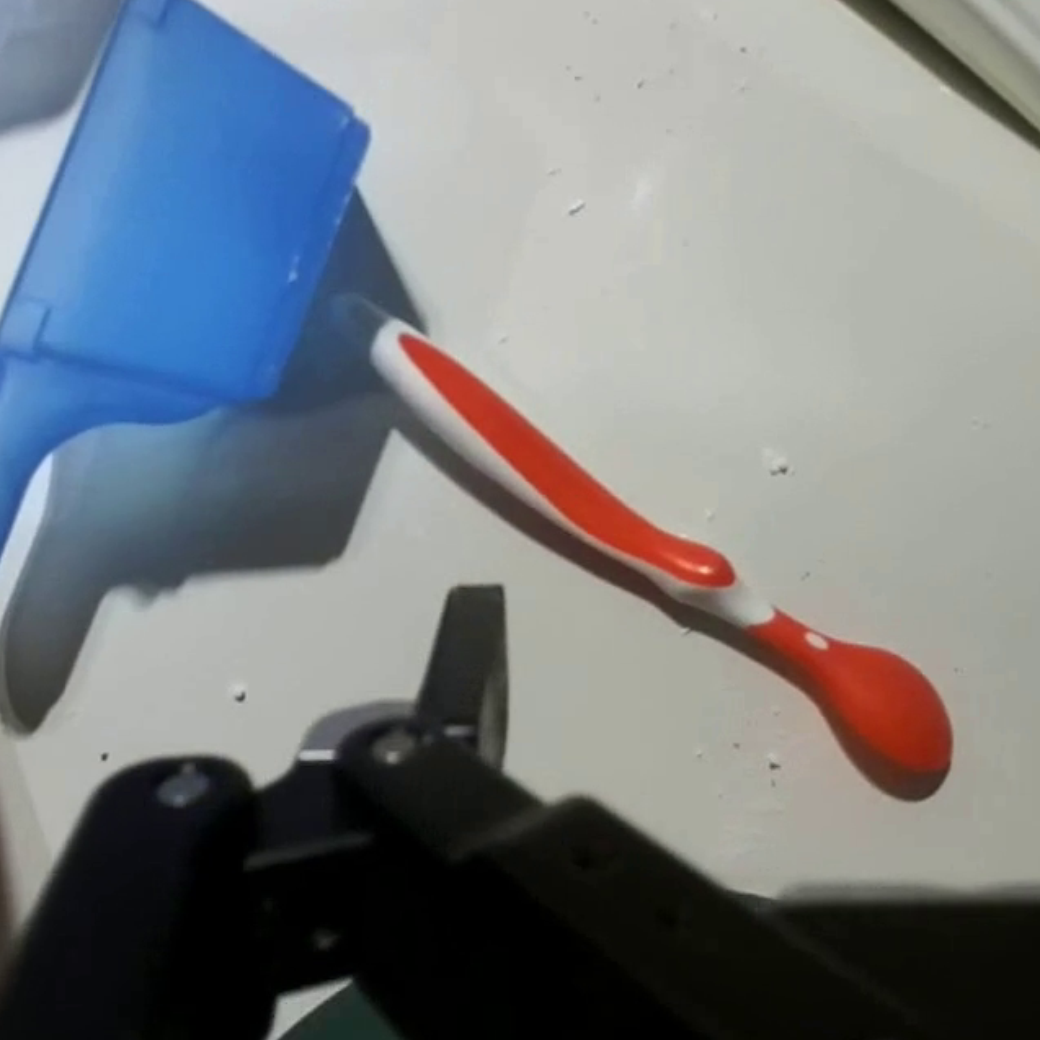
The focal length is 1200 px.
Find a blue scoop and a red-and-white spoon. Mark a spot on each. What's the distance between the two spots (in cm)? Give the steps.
Blue scoop: pixel (214, 155), depth ≈ 21.6 cm
Red-and-white spoon: pixel (882, 702), depth ≈ 27.0 cm
Difference across the image ≈ 17.2 cm
Depth difference = 27.0 - 21.6 = 5.4 cm
Straight-line distance = √(difference across the image² + depth difference²) = √(17.2² + 5.4²) = 18.0 cm
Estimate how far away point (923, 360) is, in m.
0.282
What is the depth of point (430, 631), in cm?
26.9
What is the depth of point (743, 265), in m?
0.278
